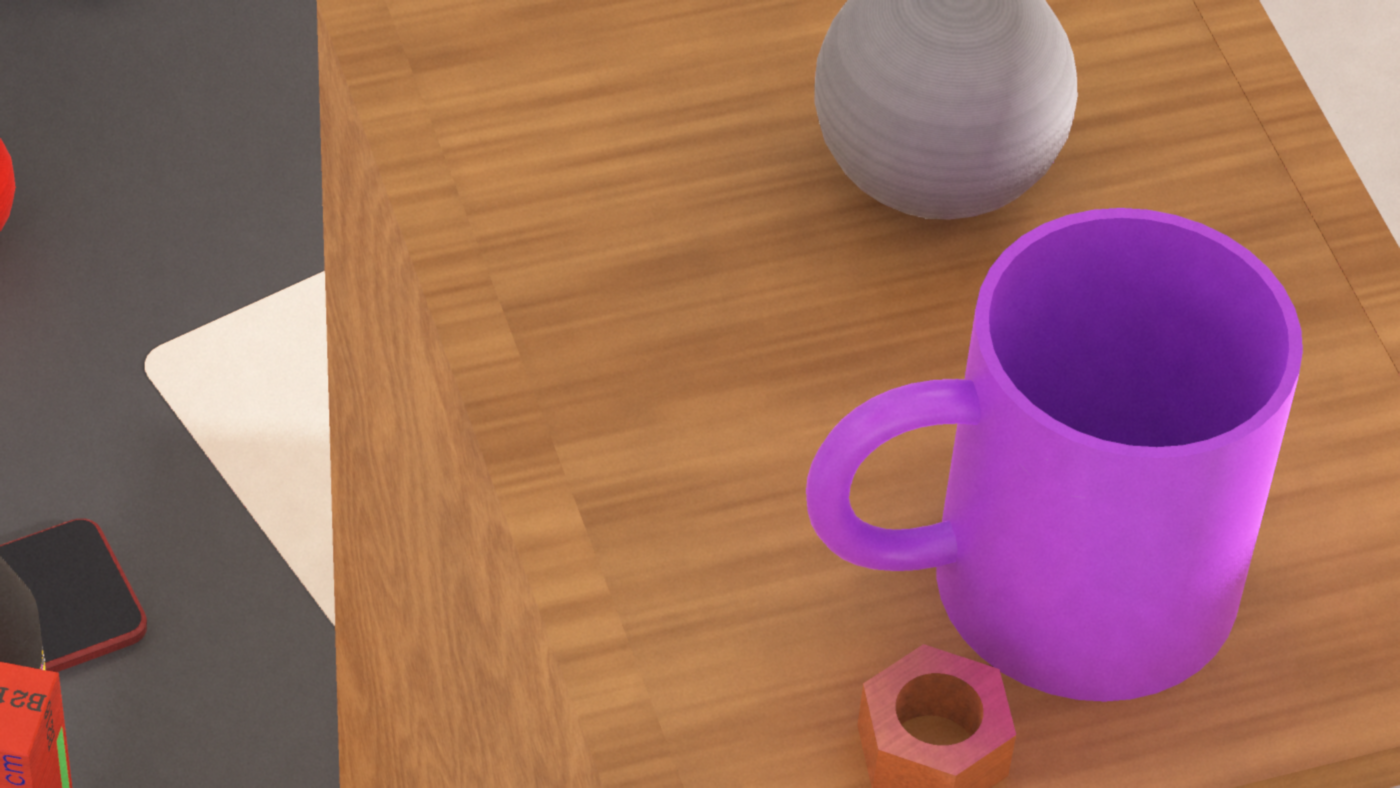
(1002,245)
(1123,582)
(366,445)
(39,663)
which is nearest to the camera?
(1123,582)

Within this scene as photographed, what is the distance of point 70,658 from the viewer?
171.0 cm

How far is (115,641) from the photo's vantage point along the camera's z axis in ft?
5.63

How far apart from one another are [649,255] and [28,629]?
585 mm

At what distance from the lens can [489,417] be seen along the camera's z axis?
1.00 m

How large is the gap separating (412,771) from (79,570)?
0.56 meters

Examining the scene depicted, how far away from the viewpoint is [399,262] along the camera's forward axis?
104.6cm

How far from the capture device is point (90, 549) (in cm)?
174.6

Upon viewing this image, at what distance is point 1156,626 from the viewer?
932mm

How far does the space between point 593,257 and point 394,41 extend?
0.09 m

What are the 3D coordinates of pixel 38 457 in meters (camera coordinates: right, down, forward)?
(-0.291, 0.028, 1.787)

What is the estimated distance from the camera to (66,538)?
1.75 meters

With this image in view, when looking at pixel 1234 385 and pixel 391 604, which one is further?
pixel 391 604

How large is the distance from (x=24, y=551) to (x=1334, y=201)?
0.83m

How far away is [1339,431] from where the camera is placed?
3.309ft

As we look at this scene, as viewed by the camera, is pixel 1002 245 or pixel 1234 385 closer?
pixel 1234 385

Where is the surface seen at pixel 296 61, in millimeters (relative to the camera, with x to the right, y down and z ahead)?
(-194, -160, 1949)
